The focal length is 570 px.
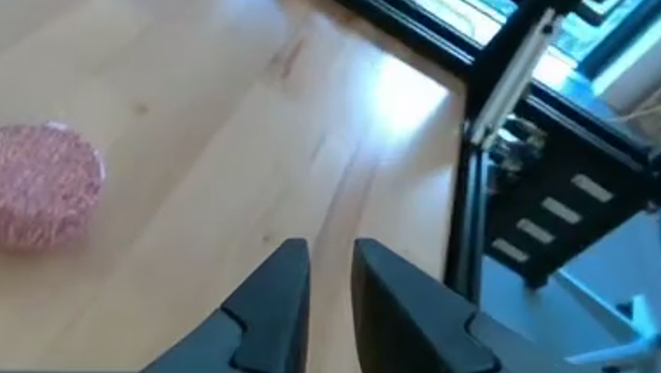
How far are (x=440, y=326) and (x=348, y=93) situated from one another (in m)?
0.448

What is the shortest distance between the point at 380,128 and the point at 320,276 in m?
0.185

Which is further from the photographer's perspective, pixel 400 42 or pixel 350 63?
pixel 400 42

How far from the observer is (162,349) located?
27.4 cm

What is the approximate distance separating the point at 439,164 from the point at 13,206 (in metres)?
0.359

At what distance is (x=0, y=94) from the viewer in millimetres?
318

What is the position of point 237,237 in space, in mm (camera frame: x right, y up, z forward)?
(-57, -31, 341)

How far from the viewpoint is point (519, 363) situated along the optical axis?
64 millimetres

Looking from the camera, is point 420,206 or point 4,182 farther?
point 420,206

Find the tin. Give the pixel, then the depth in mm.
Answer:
(33,185), 250 mm

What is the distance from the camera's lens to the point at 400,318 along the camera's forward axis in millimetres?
76

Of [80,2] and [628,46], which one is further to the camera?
[628,46]

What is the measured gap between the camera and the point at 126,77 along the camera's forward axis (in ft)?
1.245

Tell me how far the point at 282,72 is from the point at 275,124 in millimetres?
71

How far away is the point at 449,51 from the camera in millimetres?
630

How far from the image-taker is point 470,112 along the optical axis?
1.965ft

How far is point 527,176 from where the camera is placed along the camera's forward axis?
68.4cm

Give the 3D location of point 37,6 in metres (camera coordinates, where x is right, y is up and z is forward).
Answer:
(-0.211, 0.130, 0.381)
